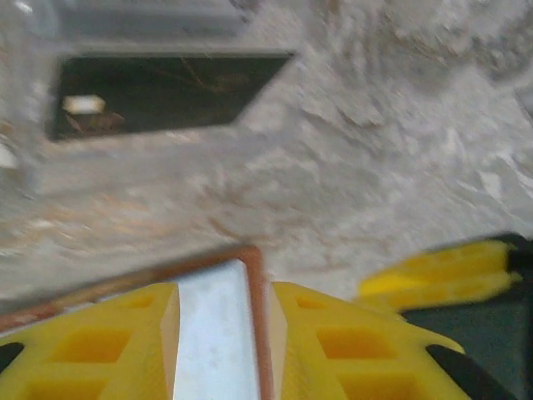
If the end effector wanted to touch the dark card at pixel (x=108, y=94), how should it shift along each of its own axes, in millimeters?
40 millimeters left, then 29 millimeters up, then 66 millimeters forward
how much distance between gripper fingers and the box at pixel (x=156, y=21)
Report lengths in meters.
about 0.097 meters
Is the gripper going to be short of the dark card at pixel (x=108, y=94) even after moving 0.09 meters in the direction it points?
no
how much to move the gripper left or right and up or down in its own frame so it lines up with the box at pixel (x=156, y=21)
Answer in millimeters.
24 millimeters left, then 52 millimeters up
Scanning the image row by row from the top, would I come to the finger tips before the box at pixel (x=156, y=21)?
no
